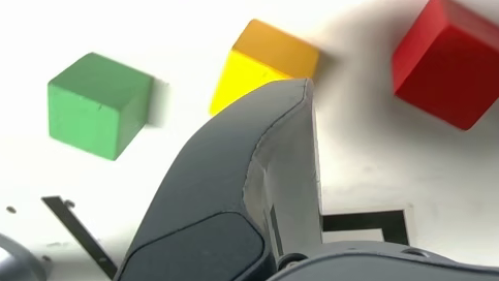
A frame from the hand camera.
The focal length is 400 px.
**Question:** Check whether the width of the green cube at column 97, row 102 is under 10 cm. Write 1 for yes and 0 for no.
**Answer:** 1

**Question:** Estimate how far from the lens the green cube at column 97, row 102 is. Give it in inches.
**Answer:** Estimated at 8.3 in.

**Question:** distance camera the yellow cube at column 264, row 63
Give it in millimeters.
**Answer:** 184 mm.

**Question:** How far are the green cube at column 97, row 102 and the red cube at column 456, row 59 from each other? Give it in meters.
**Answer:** Around 0.178 m, point to point.

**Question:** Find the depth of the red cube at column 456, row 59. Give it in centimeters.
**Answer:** About 16.8 cm from the camera.

